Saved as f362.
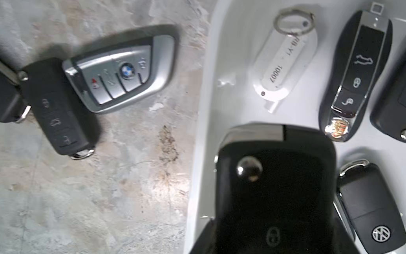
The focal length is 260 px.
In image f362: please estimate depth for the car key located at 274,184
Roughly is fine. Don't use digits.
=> Seventy-seven millimetres.
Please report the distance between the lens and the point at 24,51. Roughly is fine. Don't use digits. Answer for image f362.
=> Two hundred thirty-four millimetres.
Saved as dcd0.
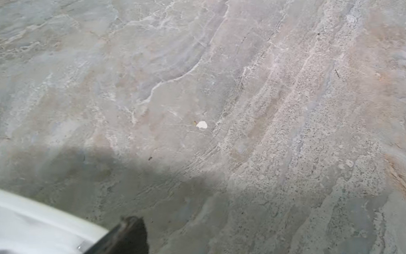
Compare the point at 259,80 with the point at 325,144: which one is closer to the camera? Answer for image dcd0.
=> The point at 325,144.
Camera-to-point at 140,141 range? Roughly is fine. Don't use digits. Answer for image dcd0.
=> Two hundred thirty millimetres.
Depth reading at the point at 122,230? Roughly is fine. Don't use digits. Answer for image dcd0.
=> Ninety-three millimetres.
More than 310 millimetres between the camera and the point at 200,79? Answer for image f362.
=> Nope.
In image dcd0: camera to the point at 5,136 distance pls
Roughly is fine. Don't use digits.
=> Two hundred forty-eight millimetres.
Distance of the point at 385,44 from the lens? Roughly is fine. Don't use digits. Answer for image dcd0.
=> Two hundred eighty-four millimetres.
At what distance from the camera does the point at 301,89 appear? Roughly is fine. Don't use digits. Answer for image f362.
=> One hundred seventy-nine millimetres.
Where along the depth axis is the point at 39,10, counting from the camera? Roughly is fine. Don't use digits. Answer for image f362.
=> Two hundred twenty-five millimetres.
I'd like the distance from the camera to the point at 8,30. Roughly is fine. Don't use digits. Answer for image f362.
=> Two hundred thirty-five millimetres.
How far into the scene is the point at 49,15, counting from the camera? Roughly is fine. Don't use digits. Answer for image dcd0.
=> Three hundred fifty-nine millimetres.
